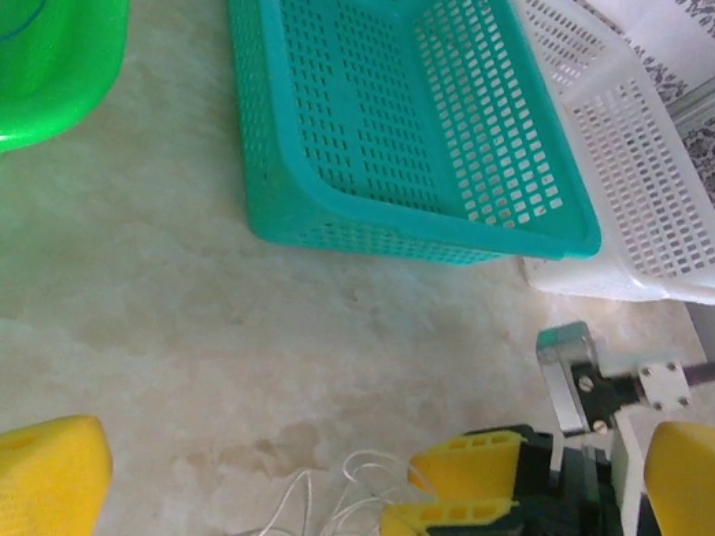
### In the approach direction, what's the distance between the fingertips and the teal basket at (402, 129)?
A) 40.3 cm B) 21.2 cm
A

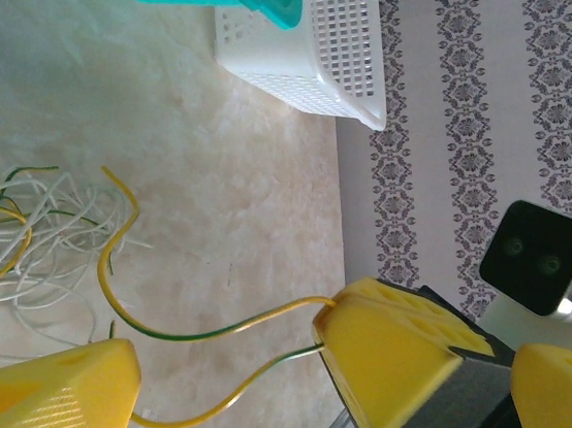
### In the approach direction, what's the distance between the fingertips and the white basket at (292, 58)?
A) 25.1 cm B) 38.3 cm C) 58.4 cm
A

